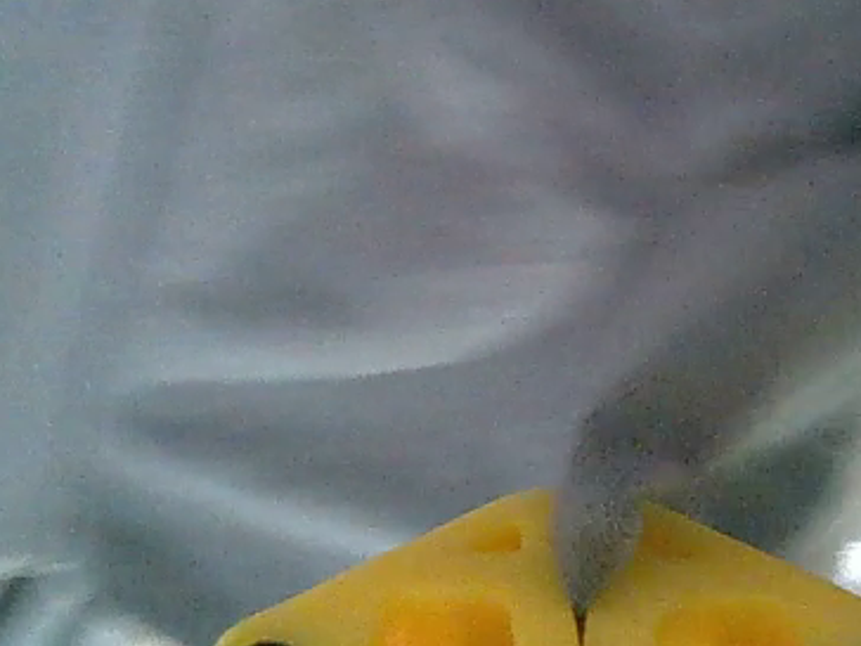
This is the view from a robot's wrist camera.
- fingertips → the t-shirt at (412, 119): 78 mm
